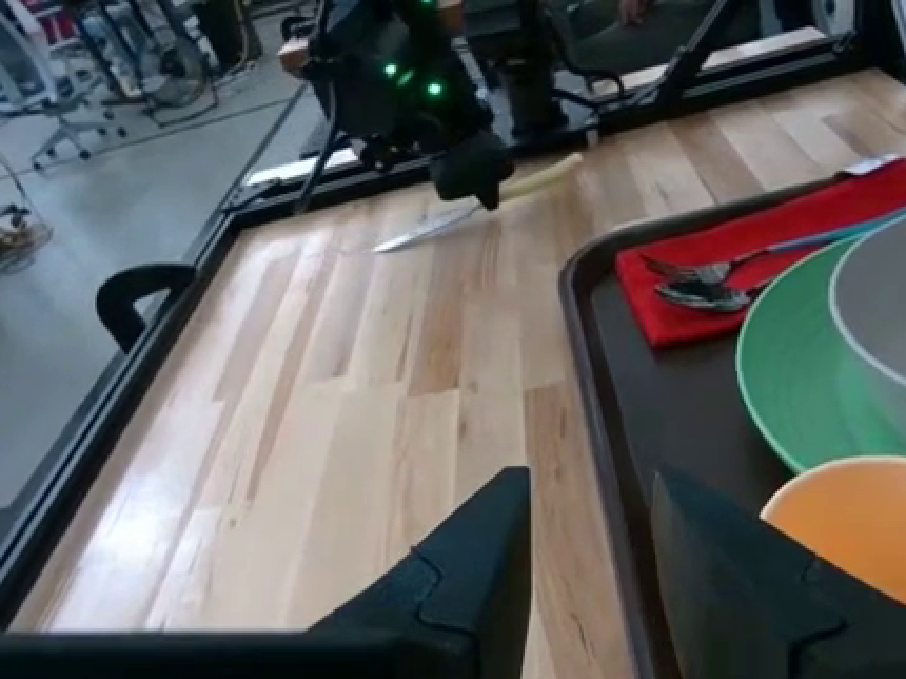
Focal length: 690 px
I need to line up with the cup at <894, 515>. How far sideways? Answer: Right: 11.6 cm
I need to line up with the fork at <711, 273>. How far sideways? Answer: Right: 11.1 cm
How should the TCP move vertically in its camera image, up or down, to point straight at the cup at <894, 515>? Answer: Down
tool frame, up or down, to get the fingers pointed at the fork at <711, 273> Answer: Down
